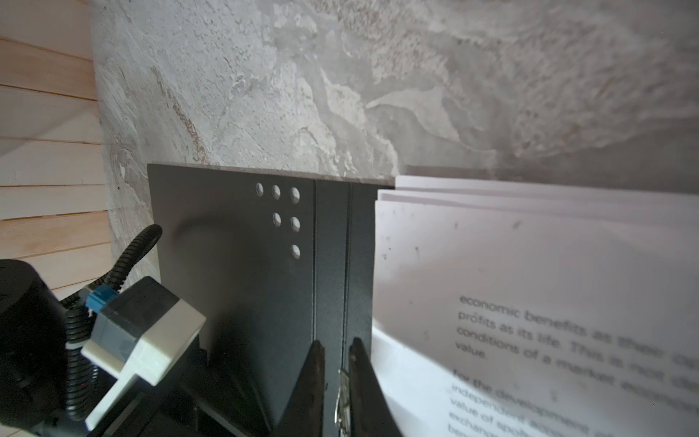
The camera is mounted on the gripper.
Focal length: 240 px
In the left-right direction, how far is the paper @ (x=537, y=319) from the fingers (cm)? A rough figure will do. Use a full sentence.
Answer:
Measured sideways from the fingers, the position of the paper @ (x=537, y=319) is 6 centimetres right.
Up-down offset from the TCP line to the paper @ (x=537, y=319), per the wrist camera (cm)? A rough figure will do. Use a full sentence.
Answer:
The up/down move of the end effector in its own frame that lines it up with the paper @ (x=537, y=319) is 3 centimetres up.
